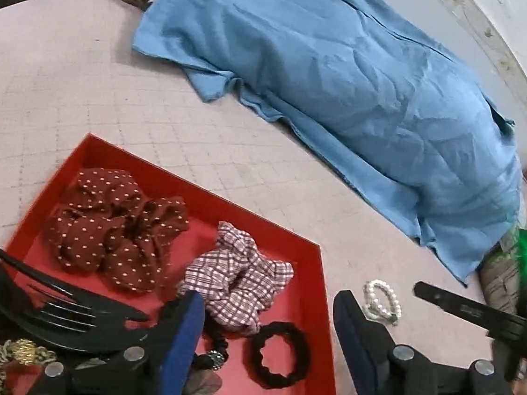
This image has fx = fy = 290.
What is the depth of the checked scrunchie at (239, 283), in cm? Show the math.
True size: about 6.6 cm
Edges: (200, 255), (271, 306)
Size in the image = sqrt((271 - 200)^2 + (306 - 255)^2) = 87 px
Distance from the camera = focal length * true size / size in the image = 290 * 6.6 / 87 = 22.0 cm
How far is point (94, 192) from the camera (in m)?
0.17
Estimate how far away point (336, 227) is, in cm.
39.2
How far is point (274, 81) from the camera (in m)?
0.45
